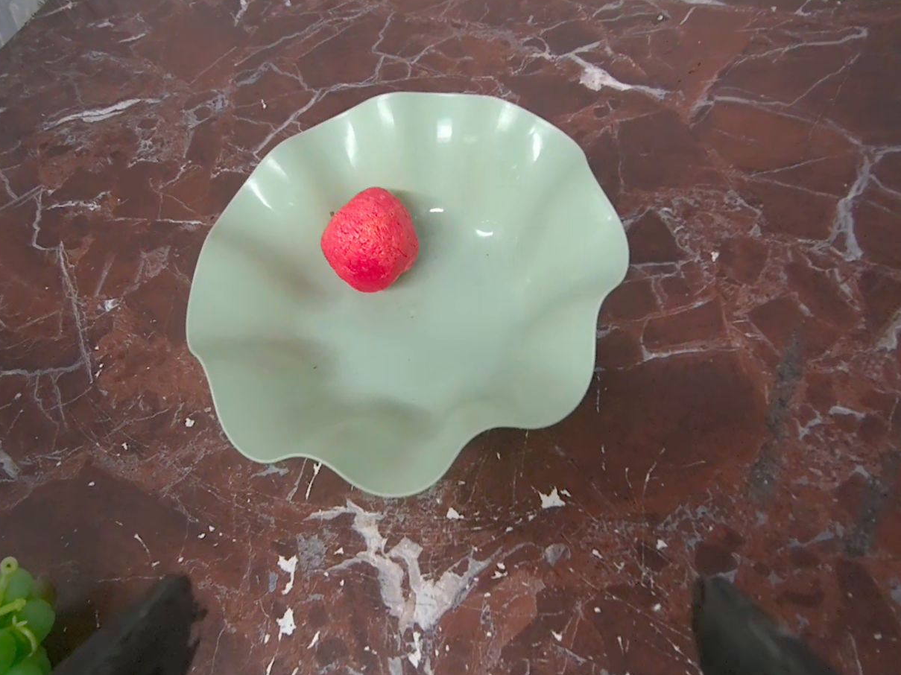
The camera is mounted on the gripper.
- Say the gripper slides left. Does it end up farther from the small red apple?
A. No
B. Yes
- A
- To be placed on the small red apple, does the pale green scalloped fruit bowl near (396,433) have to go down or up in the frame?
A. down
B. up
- B
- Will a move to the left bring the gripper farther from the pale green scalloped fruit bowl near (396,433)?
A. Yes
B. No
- B
